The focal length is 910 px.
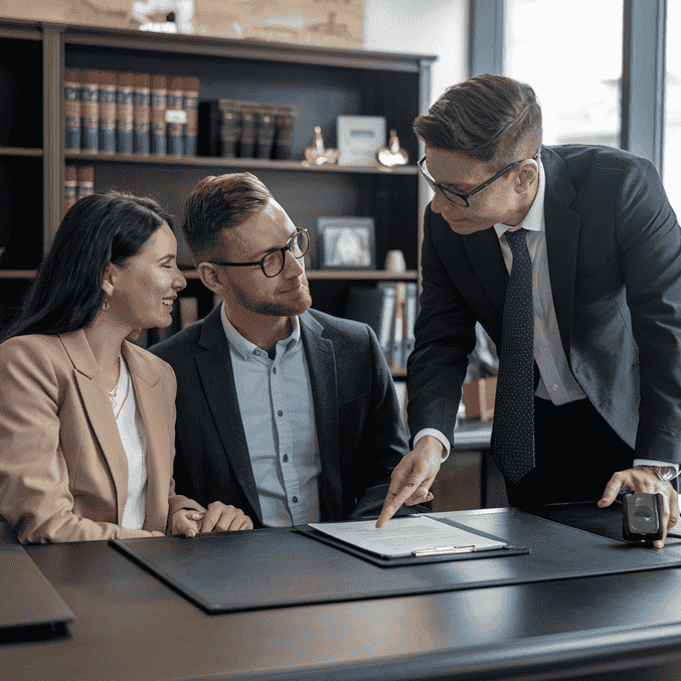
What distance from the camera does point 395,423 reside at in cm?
208

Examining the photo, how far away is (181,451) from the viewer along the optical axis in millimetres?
1910

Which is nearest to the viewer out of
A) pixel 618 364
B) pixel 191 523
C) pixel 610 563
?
pixel 610 563

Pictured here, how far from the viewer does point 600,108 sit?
11.9 ft

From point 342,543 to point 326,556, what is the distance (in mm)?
81

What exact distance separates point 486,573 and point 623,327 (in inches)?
33.1

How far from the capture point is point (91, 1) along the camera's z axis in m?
3.48

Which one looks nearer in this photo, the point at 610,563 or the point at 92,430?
the point at 610,563

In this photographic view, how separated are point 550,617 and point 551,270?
94 cm

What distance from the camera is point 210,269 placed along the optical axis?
6.47 feet

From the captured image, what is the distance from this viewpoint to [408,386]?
204 centimetres

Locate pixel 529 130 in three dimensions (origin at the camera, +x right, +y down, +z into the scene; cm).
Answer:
(37, -41, 177)

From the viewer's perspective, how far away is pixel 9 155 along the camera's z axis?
3.29 metres

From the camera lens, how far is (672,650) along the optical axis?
1058 millimetres

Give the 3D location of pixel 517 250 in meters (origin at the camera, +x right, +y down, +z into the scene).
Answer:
(0.37, -0.19, 1.89)

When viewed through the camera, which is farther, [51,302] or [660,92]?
[660,92]

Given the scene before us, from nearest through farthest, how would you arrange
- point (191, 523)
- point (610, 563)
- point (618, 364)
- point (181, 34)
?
point (610, 563)
point (191, 523)
point (618, 364)
point (181, 34)

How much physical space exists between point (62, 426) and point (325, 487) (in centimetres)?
59

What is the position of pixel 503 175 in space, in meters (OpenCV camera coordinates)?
(0.32, -0.32, 1.76)

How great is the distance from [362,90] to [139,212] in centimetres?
246

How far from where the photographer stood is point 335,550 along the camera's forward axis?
1.38 metres

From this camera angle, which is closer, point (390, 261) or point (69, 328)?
point (69, 328)

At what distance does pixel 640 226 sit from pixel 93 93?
7.47ft
